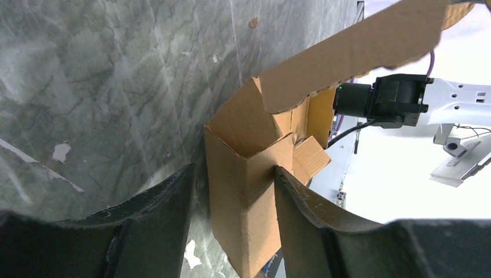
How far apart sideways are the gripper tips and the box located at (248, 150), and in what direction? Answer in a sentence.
Compared with the fingertips, the box located at (248, 150) sits off to the side by 0.8 cm to the right.
